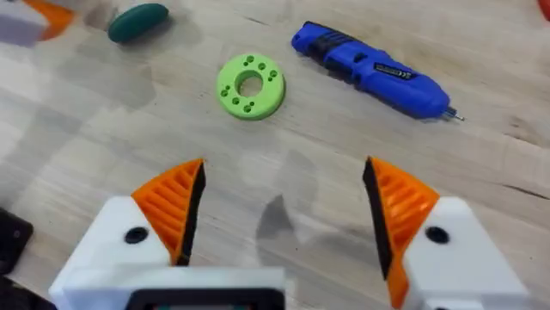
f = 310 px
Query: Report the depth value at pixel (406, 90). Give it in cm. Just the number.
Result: 36.3
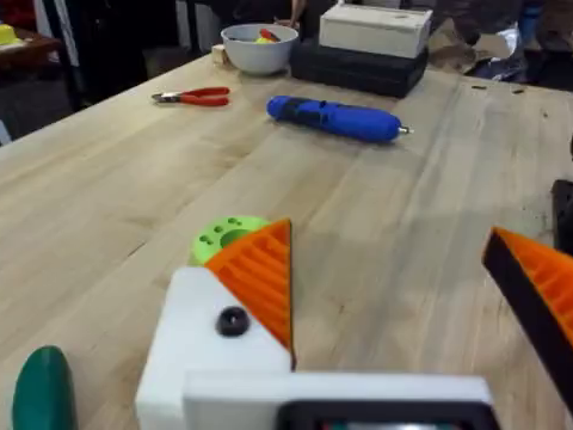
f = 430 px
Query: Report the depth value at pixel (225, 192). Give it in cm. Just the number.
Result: 52.4
